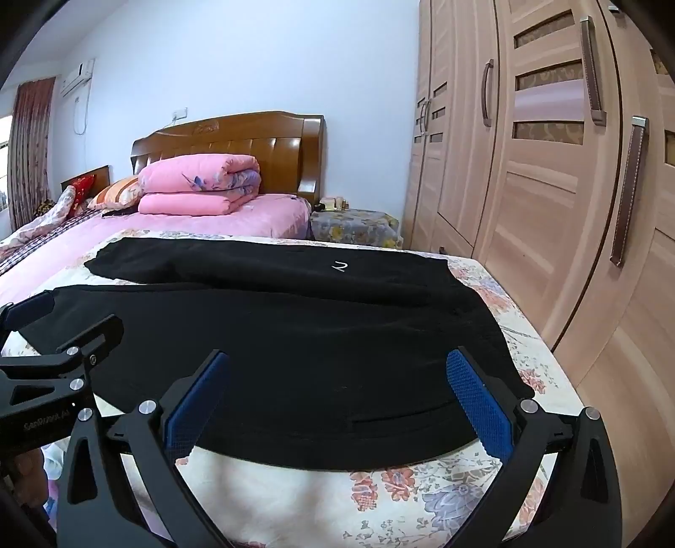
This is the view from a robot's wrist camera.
Of the black pants seen at column 295, row 345 and the pink quilt seen at column 198, row 185, which lies nearer to the camera? The black pants.
How much farther from the camera is the surface at column 360, row 77 than the surface at column 471, row 364? 50.1 in.
Tell me the distance from the viewpoint to the wardrobe seen at column 548, row 168. 12.6 in.
Which one is closer up, the surface at column 152, row 124 or the surface at column 248, row 344? The surface at column 248, row 344.
Tell me: the surface at column 532, row 166 or the surface at column 492, row 235, which is nearer the camera? The surface at column 532, row 166.
Could you estimate how far the surface at column 228, row 225 is from the camera? 39.8 in.
what is distance between the wardrobe seen at column 548, row 168 and the surface at column 471, row 364 18.1 in.
need distance the black pants seen at column 295, row 345 to the surface at column 228, row 225 35.4 in.
